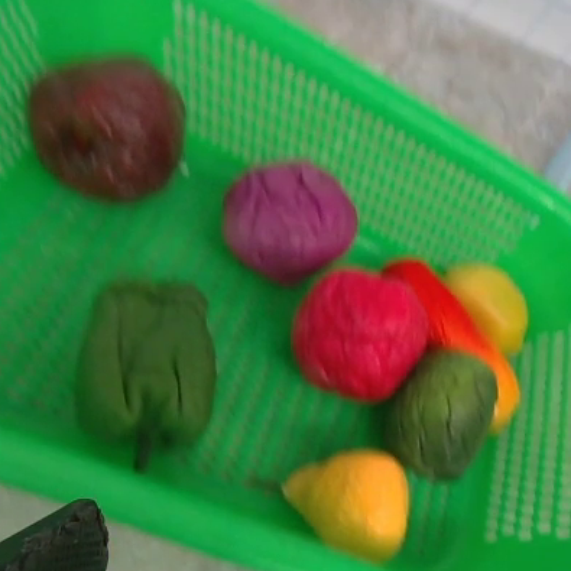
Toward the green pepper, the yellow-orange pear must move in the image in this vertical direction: up.
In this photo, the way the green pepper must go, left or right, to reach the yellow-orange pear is right.
